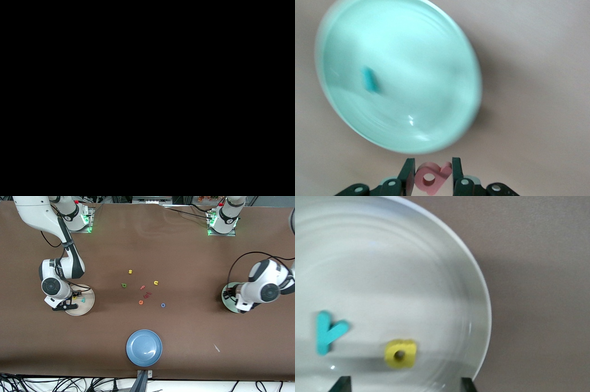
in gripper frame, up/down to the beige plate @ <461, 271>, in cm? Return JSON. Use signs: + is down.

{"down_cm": -8.4}

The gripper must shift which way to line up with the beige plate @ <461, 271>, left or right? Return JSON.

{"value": "right"}

